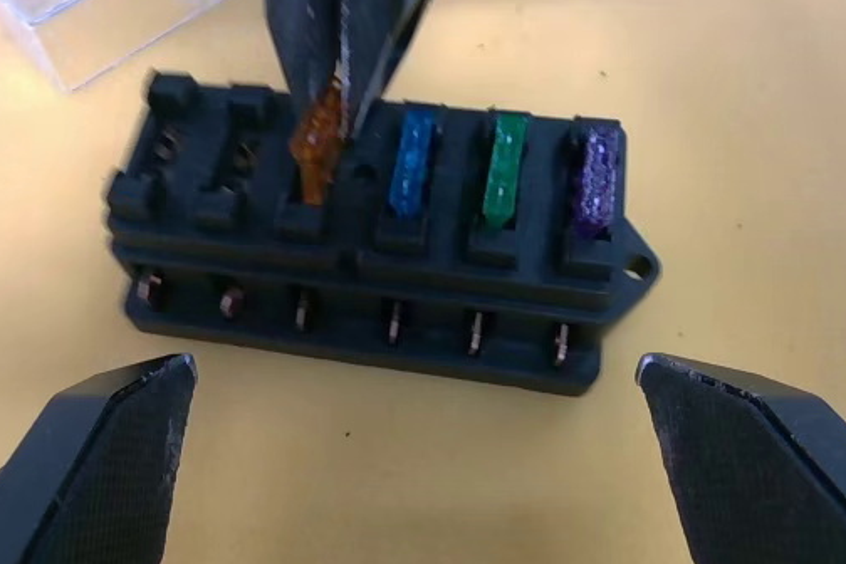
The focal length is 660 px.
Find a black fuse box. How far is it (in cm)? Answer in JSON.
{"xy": [232, 262], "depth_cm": 12.5}
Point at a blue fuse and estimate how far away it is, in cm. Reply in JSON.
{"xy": [418, 125], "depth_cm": 12.1}
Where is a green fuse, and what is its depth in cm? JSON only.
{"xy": [501, 190], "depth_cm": 11.5}
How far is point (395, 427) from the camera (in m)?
0.130
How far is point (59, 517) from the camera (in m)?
0.061
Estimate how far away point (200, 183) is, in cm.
12.5
